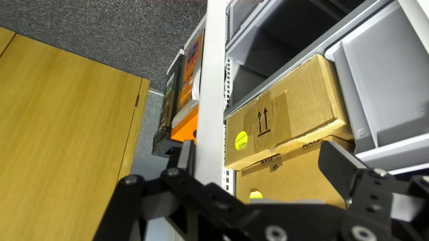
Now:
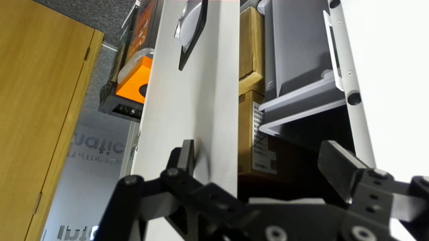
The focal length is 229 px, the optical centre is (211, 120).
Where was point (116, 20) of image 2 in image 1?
[161, 68]
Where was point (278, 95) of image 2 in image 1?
[377, 145]
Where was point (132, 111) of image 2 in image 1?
hidden
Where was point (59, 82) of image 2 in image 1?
[115, 129]
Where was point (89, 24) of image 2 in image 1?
[138, 74]
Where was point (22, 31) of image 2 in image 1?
[84, 88]
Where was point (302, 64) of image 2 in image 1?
[400, 112]
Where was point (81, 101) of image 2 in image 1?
[134, 145]
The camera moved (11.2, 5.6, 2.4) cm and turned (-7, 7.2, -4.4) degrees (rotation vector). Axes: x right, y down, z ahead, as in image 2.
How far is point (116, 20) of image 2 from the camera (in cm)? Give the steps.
In image 1: (161, 68)
Lens distortion: small
Corrected for the turn = (161, 68) rotated by (7, -7.2, 4.4) degrees = (133, 30)
Shift in x = 133 - 116 = 17 px
Pixels from centre = 133 - 211 = -78 px
Depth = (focal length * move right - pixels from centre * move ahead) / shift = (229 * 11.2 - (-78) * 2.4) / 17 = (2564.8 - (-187.2)) / 17 = 2752 / 17 = 161.9 cm
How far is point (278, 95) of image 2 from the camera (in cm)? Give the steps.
In image 1: (377, 145)
Lens distortion: small
Corrected for the turn = (377, 145) rotated by (7, -7.2, 4.4) degrees = (334, 127)
Shift in x = 334 - 278 = 56 px
Pixels from centre = 334 - 211 = 123 px
Depth = (focal length * move right - pixels from centre * move ahead) / shift = (229 * 11.2 - 123 * 2.4) / 56 = (2564.8 - 295.2) / 56 = 2269.6 / 56 = 40.5 cm
